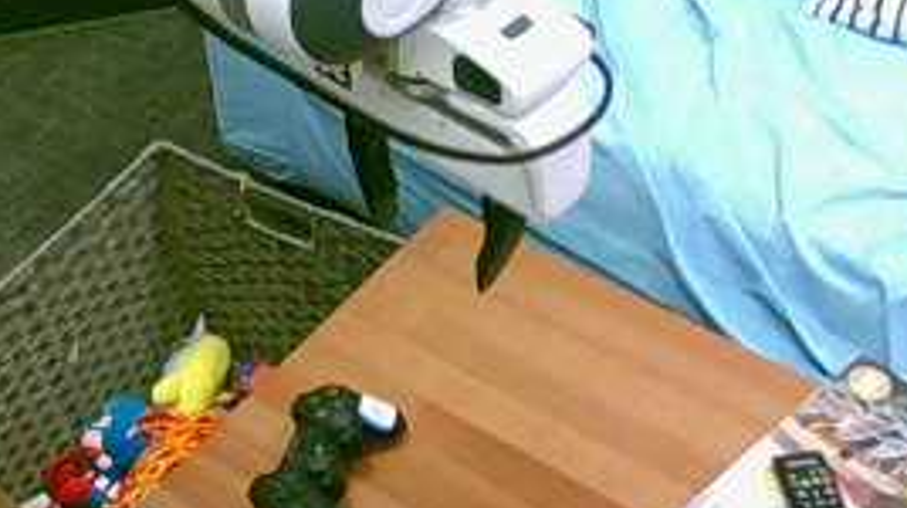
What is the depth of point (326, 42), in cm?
58.5
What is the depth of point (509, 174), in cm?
72.9
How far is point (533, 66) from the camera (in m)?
0.672
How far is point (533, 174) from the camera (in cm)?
71.0
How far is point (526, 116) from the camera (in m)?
0.684
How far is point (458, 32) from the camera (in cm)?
67.5
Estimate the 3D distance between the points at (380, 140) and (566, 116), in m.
0.157
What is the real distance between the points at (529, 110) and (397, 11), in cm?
11.9
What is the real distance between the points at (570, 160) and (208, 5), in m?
0.212
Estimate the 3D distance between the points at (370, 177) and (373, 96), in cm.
7.9
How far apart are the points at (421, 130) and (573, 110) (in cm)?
10.1
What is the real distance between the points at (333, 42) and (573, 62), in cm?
15.5
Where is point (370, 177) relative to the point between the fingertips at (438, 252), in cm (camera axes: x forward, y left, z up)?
-1.6, 4.3, 4.7
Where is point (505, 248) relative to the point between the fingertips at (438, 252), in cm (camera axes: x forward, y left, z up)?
-5.2, -4.0, 0.0
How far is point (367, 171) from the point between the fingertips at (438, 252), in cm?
7.0
